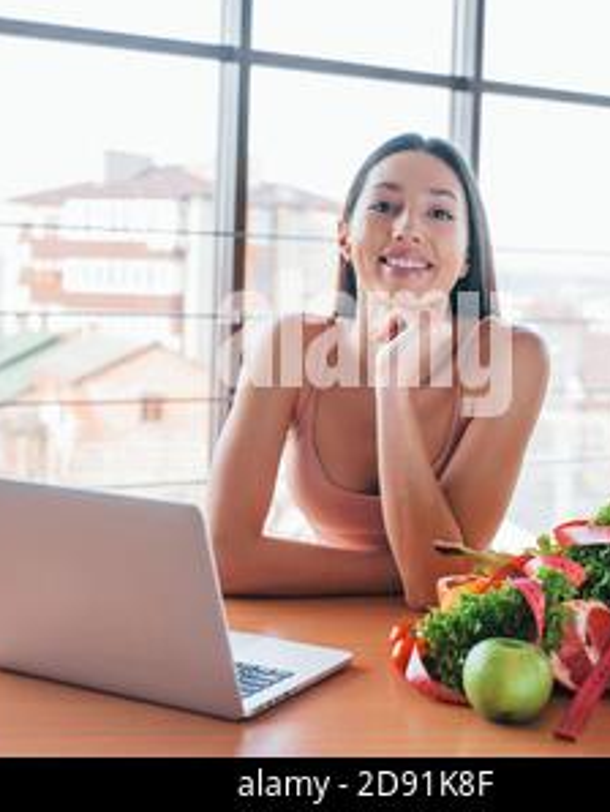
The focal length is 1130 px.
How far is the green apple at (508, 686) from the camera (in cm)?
105.6
